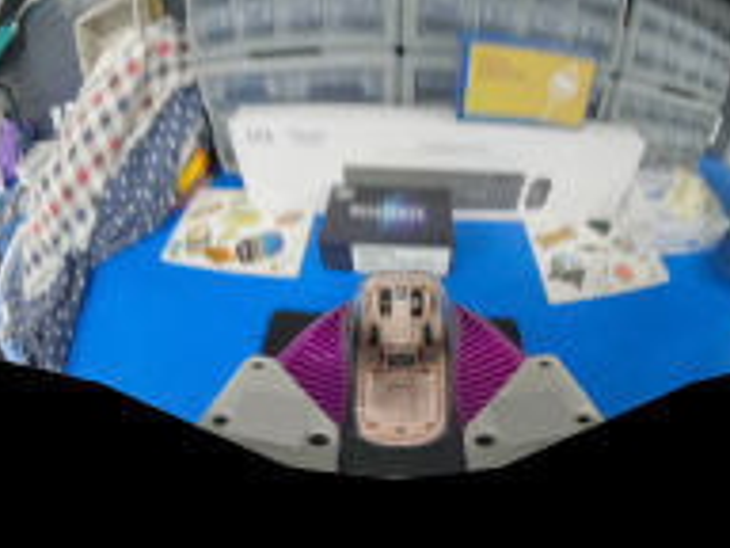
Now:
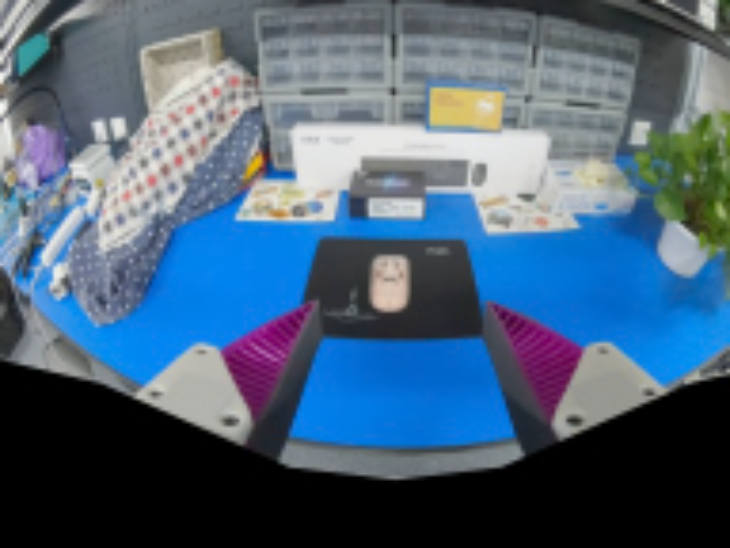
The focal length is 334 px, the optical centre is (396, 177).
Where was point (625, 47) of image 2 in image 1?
[727, 21]
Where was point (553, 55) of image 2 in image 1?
[652, 13]
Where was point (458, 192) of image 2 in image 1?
[502, 219]
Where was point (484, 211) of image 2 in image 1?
[543, 254]
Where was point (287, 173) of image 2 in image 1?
[239, 180]
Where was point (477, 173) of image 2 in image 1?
[535, 192]
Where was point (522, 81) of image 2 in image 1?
[611, 48]
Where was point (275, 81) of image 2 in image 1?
[211, 42]
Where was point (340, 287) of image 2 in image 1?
hidden
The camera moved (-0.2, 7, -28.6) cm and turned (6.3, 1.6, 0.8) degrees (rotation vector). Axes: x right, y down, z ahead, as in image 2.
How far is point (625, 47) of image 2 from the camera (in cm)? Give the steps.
In image 1: (727, 21)
Lens distortion: too large to triangulate
Estimated depth ≈ 58.7 cm
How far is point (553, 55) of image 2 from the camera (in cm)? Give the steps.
In image 1: (652, 13)
Lens distortion: too large to triangulate
Estimated depth ≈ 61.5 cm
